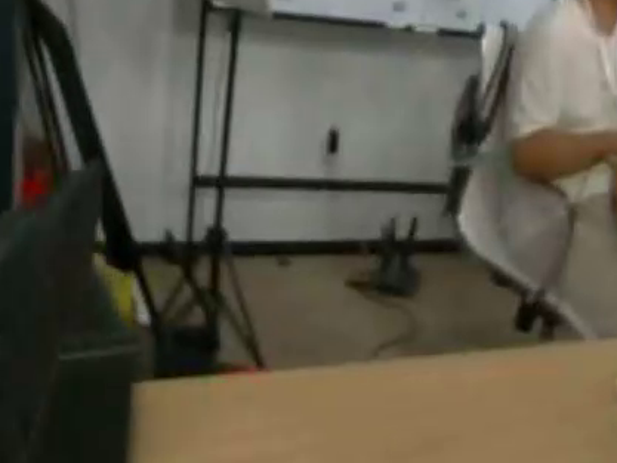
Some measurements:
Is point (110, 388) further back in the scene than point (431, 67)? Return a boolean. False
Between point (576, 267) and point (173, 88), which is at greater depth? Point (173, 88)
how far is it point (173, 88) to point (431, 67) 1.18 metres
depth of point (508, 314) 3.20 metres
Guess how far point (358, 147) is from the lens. 3.28 metres
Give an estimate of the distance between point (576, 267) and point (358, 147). 1.46 metres
